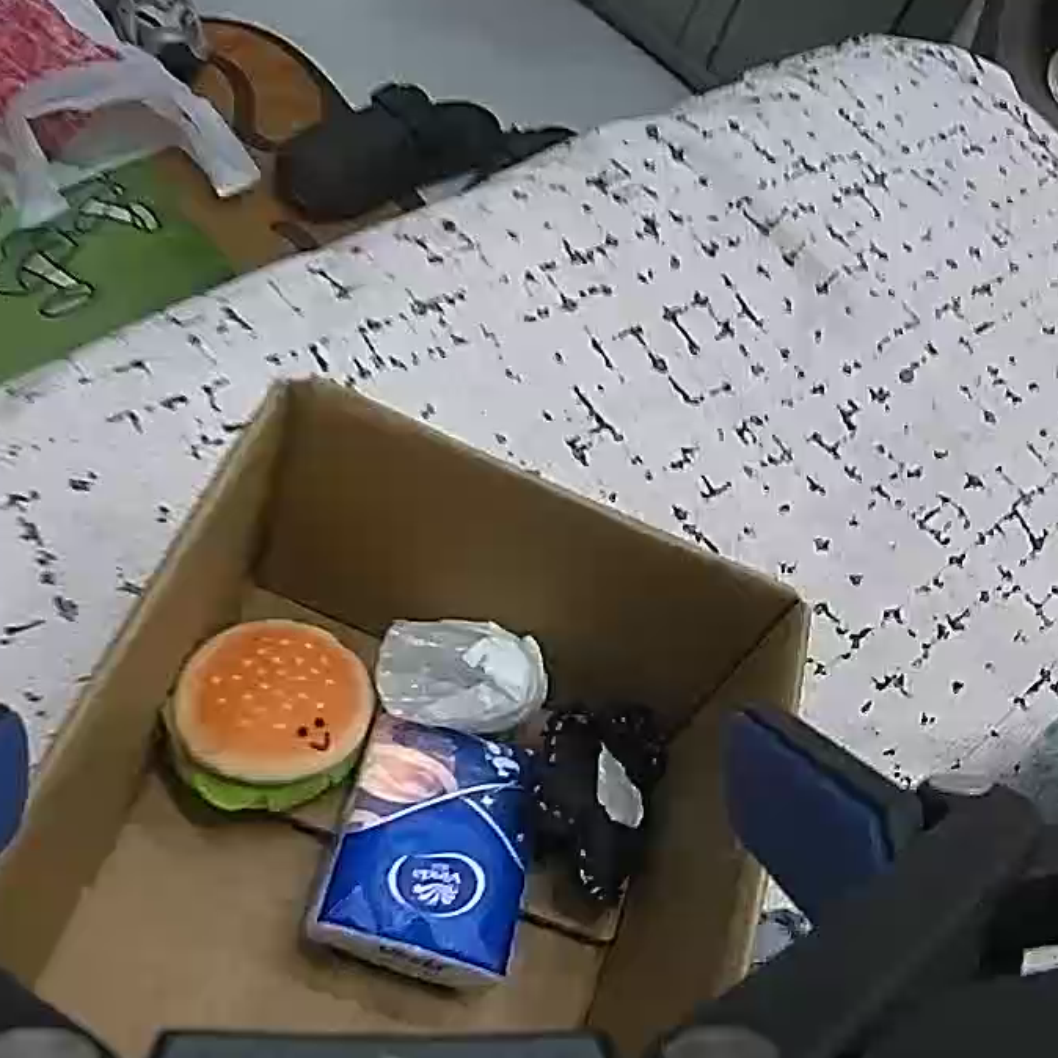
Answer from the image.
distance from the burger-shaped plush near (275, 707) to the cardboard box near (153, 912)? Use a full sentence. -> The straight-line distance between the burger-shaped plush near (275, 707) and the cardboard box near (153, 912) is 2.6 inches.
Which is more close to camera, the patterned bedspread near (832, 317) or the cardboard box near (153, 912)? Use a full sentence. -> From the camera's viewpoint, the closer of the patterned bedspread near (832, 317) and the cardboard box near (153, 912) is the cardboard box.
Looking at the burger-shaped plush near (275, 707), how wide is it? Use a full sentence. -> The burger-shaped plush near (275, 707) measures 2.2 inches across.
